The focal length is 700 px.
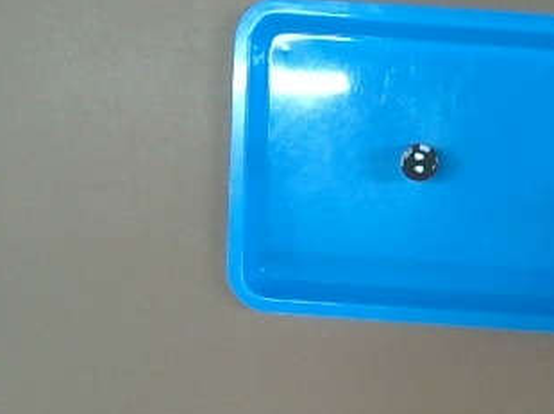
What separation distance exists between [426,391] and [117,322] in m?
0.29

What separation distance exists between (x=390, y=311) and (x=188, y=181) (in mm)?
212

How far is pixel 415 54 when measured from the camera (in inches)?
23.10

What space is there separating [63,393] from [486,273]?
407 millimetres

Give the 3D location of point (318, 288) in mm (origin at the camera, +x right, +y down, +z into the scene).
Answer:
(38, 72, 617)

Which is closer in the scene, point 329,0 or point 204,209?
point 329,0

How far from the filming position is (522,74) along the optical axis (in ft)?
1.88

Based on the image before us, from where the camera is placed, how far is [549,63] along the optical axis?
22.33 inches

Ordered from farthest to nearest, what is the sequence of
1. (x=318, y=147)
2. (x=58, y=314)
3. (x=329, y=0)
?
(x=58, y=314)
(x=318, y=147)
(x=329, y=0)

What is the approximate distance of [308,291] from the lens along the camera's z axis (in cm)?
61.2

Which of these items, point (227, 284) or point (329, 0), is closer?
point (329, 0)

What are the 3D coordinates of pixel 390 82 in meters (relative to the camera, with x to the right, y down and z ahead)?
(0.098, -0.107, 0.593)

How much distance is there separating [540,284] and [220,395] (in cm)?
31.0

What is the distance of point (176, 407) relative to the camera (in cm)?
66.2

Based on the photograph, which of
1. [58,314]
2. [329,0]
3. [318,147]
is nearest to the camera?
[329,0]

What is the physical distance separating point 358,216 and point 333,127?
0.08 m

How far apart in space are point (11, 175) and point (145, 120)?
132mm

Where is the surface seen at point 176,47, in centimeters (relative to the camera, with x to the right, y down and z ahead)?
(-8.4, -13.7, 62.4)

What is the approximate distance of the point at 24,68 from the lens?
0.65 metres

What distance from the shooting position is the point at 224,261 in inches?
25.13

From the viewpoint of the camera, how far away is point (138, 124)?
63.7cm

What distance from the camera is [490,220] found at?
1.937 feet
